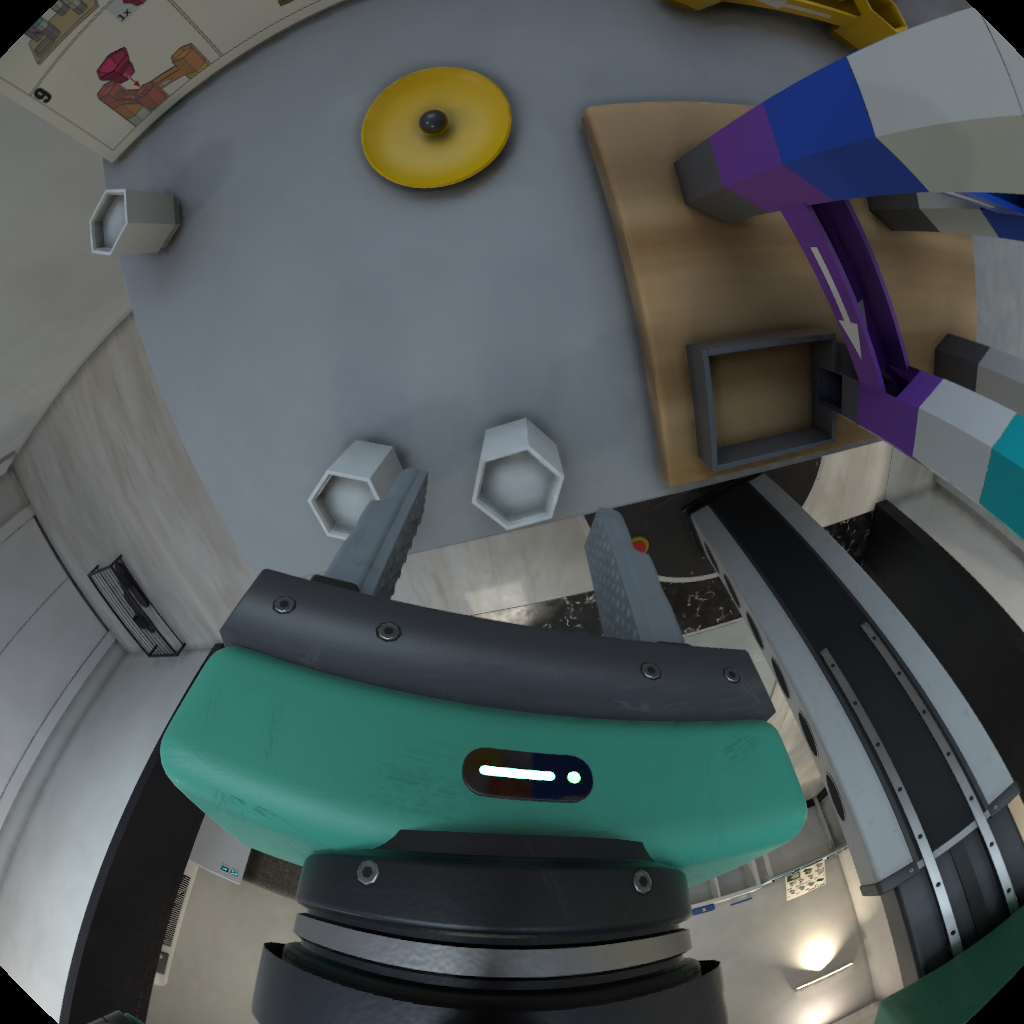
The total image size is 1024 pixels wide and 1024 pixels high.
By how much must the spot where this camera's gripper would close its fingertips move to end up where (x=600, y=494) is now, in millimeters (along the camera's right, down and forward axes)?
(52, -9, 71)

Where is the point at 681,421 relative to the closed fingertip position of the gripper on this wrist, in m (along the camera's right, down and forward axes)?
(0.086, -0.045, 0.028)

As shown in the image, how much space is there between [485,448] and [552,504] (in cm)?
3.9

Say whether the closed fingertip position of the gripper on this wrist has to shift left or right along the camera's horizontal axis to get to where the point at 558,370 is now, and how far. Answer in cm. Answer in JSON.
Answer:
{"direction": "right", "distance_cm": 2.5}

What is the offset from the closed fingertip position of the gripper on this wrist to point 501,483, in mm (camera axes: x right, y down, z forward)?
(-4, -12, 24)

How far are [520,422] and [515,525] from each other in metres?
0.05

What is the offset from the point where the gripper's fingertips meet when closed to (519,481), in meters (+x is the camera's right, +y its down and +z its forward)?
(0.004, -0.013, 0.023)

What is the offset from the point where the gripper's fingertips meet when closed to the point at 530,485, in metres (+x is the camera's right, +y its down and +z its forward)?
(0.009, -0.011, 0.024)

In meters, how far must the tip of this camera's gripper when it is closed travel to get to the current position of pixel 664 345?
0.11

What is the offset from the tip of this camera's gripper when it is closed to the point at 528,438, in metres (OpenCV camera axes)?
(0.008, -0.031, 0.013)

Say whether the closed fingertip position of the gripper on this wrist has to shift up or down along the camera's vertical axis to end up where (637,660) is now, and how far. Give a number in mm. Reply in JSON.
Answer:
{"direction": "down", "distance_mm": 30}

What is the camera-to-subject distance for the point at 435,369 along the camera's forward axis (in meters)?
0.20

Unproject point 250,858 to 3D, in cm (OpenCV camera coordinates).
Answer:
(-170.0, 225.3, 160.9)

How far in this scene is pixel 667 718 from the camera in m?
0.07

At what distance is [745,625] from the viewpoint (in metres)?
1.29

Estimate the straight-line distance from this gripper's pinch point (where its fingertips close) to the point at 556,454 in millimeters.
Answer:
47

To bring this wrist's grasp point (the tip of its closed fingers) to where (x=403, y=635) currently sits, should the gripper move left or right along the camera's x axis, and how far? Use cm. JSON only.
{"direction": "left", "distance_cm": 1.8}

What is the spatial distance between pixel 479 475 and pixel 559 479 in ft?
0.11

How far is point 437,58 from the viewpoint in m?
0.11

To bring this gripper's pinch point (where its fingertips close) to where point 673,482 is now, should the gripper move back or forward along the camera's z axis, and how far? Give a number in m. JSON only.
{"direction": "forward", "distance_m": 0.045}
